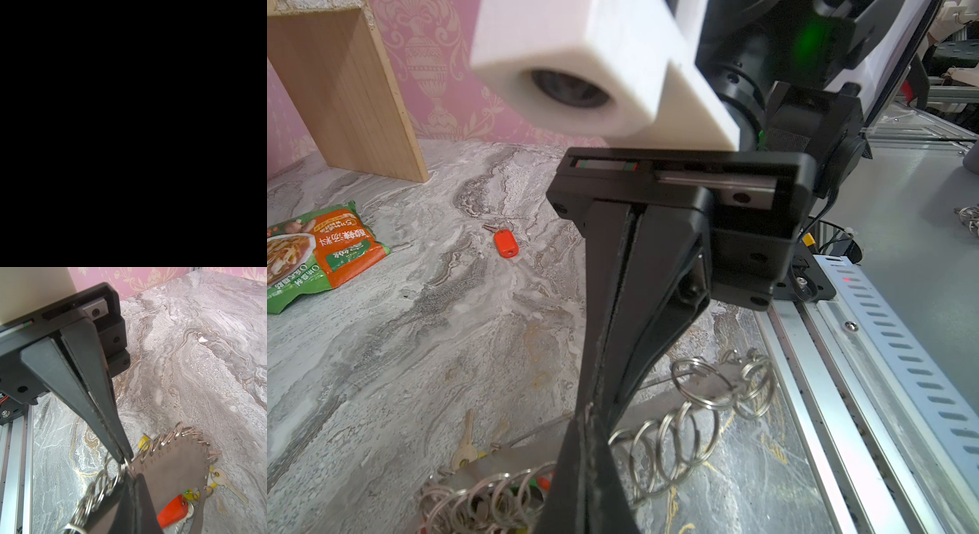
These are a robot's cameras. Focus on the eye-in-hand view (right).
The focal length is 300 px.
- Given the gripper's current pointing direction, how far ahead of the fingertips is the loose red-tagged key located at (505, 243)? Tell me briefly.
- About 10.6 in.
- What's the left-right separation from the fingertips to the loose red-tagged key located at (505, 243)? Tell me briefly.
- Should be 3.7 in to the left.
